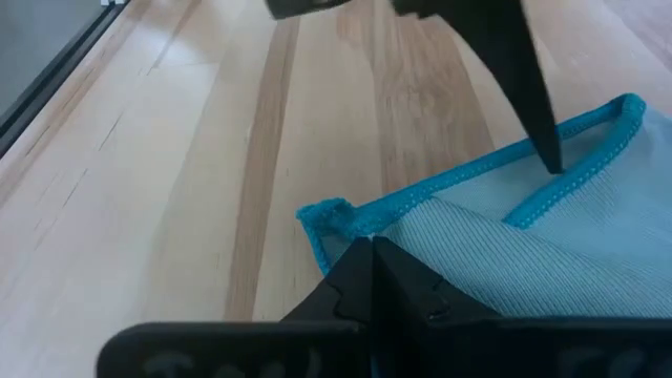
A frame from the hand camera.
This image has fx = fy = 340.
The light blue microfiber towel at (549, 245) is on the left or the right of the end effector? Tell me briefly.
I'm going with right.
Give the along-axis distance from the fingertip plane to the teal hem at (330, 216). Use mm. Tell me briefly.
Close to 11 mm.
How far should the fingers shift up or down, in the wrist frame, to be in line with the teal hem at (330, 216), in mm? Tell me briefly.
Go 6 mm up.
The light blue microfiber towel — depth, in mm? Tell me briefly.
Close to 105 mm.
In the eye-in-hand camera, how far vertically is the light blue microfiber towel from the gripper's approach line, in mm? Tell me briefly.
Around 3 mm up, I think.
